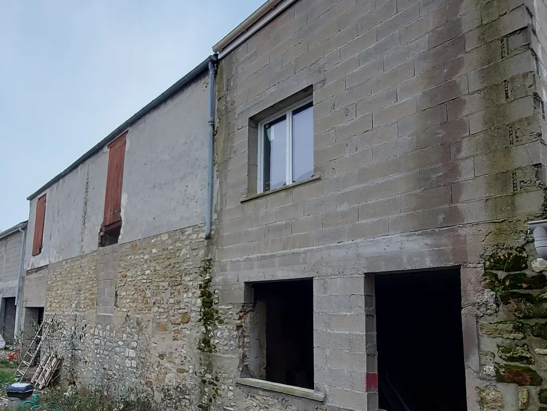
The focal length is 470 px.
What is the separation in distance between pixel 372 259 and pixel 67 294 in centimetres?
920

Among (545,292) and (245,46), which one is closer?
(545,292)

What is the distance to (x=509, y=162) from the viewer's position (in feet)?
14.6

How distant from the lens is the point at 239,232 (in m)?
6.81

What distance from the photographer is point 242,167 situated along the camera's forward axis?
701 cm

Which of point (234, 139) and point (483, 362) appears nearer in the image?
point (483, 362)

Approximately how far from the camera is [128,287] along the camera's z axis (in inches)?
355

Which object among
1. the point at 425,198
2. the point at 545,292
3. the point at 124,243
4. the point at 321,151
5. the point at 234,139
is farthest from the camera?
the point at 124,243

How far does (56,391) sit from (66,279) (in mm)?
2958

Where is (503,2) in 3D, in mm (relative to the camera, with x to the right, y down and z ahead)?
(1914, -1729, 4781)

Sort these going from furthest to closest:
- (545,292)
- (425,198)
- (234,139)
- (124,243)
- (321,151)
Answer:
(124,243) → (234,139) → (321,151) → (425,198) → (545,292)

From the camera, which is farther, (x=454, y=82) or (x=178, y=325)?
(x=178, y=325)

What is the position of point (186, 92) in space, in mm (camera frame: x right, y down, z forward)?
(-1685, -2053, 8669)

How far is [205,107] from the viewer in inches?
318

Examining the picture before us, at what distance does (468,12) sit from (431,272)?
9.69 feet

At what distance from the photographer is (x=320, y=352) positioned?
544cm

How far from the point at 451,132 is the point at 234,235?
3185 mm

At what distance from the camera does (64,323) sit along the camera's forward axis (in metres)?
11.3

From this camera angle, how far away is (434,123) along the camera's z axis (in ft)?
16.4

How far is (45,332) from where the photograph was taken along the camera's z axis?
1208 centimetres

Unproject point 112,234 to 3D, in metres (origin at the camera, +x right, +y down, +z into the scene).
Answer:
(-3.83, 0.69, 10.49)

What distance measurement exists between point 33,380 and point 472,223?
10.9 metres

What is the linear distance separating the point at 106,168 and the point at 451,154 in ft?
27.5
